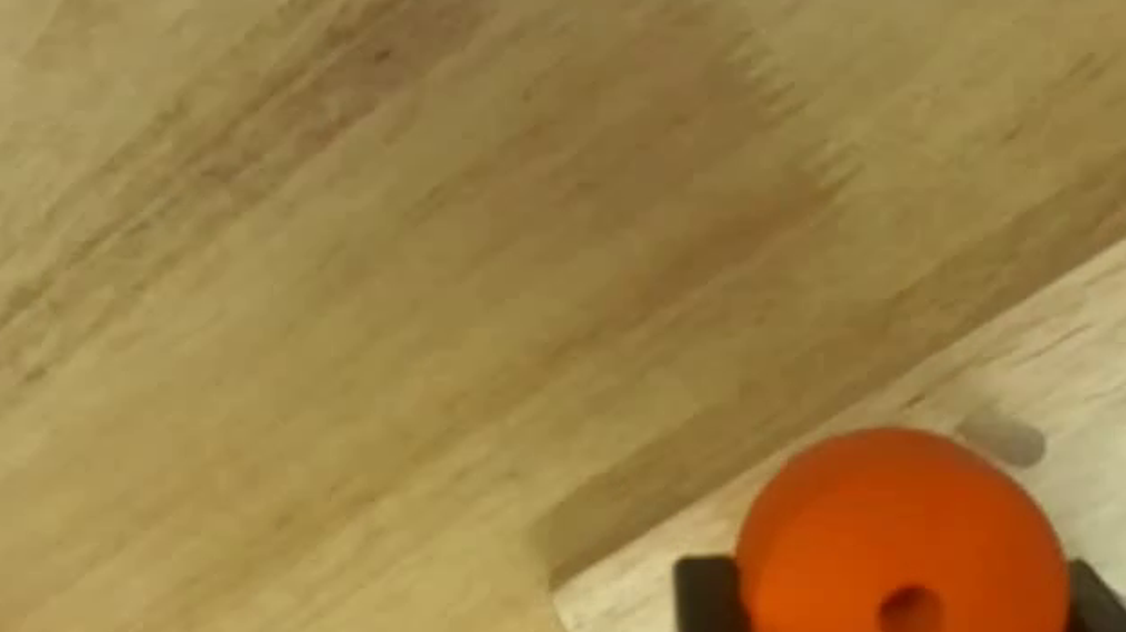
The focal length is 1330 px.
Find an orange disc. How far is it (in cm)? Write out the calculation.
Position in the image: (904, 574)
Endpoints: (752, 622), (1062, 559)
Size in pixels = √((1062 − 752)² + (622 − 559)²) = 316 px
Actual size ≈ 3.6 cm
Depth = focal length × actual size ÷ size in pixels = 1330 × 3.6 ÷ 316 = 15.2 cm
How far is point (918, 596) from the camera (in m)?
0.15
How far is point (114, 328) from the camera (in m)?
0.20
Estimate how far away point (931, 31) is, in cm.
19.5
